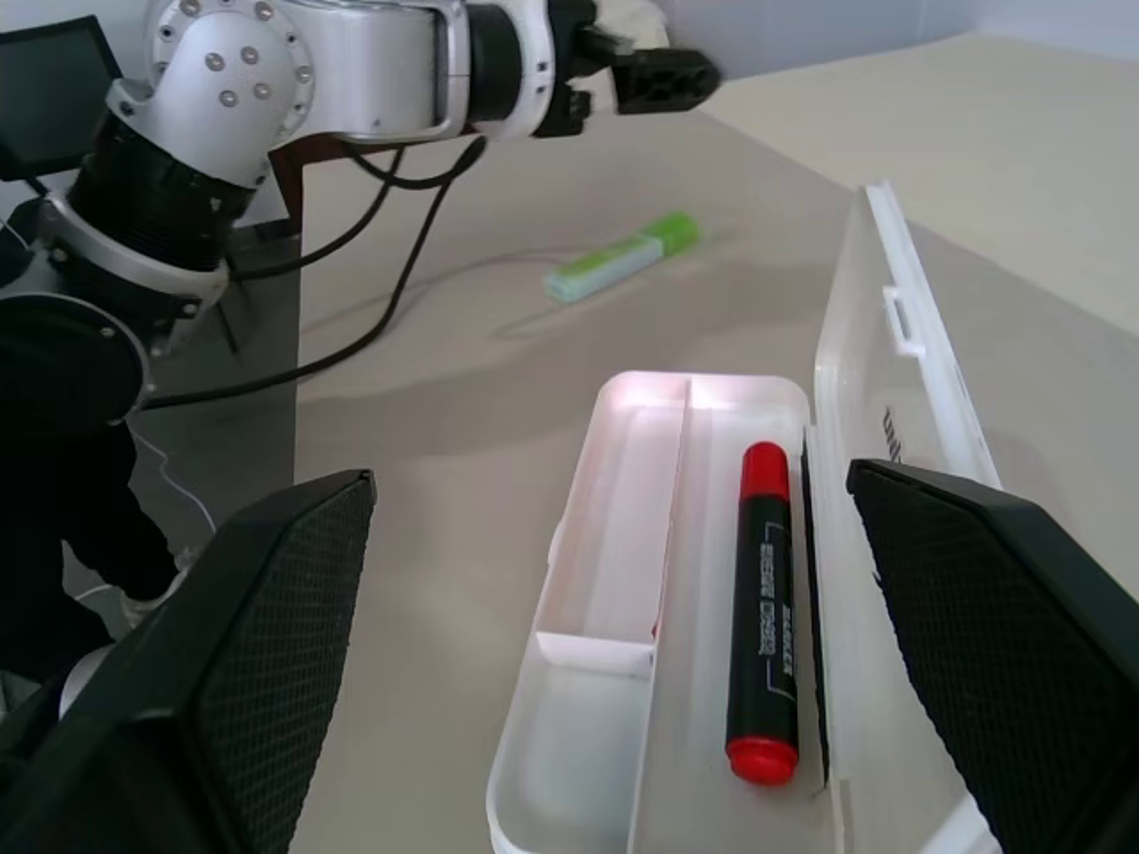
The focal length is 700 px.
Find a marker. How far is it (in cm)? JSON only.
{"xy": [760, 742], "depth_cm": 17.8}
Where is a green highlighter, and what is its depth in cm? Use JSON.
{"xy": [673, 232], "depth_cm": 43.4}
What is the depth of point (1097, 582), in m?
0.064
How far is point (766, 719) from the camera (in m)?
0.182
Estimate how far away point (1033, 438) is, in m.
0.281
